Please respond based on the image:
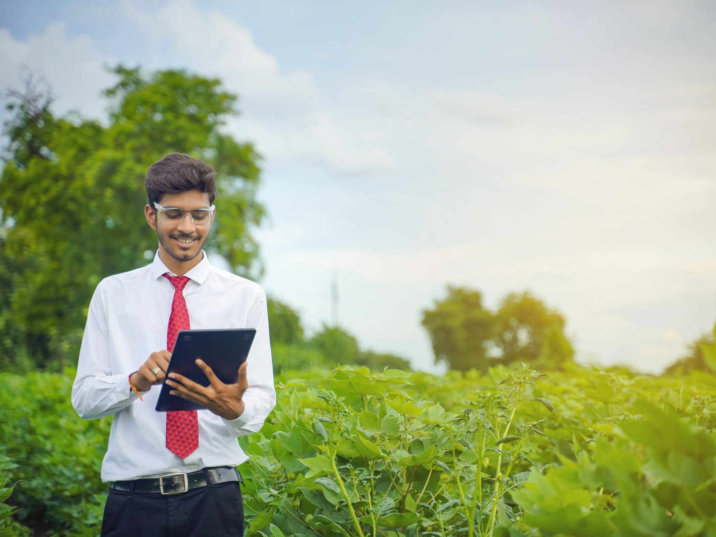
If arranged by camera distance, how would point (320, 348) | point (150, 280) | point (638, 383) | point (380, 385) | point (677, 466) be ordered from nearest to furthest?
point (677, 466), point (380, 385), point (150, 280), point (638, 383), point (320, 348)

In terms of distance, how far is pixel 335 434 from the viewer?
1899mm

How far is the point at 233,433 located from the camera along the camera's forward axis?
236cm

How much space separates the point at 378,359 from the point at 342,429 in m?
21.9

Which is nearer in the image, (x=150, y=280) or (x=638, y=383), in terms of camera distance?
(x=150, y=280)

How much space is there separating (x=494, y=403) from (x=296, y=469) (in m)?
0.66

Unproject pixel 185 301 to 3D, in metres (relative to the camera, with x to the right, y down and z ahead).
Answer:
(-0.68, 0.13, 2.49)

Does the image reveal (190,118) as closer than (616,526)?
No

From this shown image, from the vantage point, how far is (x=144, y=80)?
27.6 m

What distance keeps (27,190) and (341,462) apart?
27.3 meters

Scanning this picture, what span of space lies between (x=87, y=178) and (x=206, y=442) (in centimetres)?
2370

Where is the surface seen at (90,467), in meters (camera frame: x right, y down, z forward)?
(-1.93, 1.44, 4.55)

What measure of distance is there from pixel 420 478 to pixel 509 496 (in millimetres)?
616

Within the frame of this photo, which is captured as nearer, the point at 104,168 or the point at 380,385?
the point at 380,385

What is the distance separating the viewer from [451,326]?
132 ft

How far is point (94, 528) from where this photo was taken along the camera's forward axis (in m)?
4.13

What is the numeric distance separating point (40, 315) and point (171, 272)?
87.0 feet

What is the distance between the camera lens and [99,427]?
196 inches

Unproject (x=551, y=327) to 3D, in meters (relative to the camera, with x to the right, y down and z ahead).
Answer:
(6.68, 2.03, 21.39)

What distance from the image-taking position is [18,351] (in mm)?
20128

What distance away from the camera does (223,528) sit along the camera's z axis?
2280mm

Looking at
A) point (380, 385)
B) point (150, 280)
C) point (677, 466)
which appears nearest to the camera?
point (677, 466)

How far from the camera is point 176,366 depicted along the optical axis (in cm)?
203
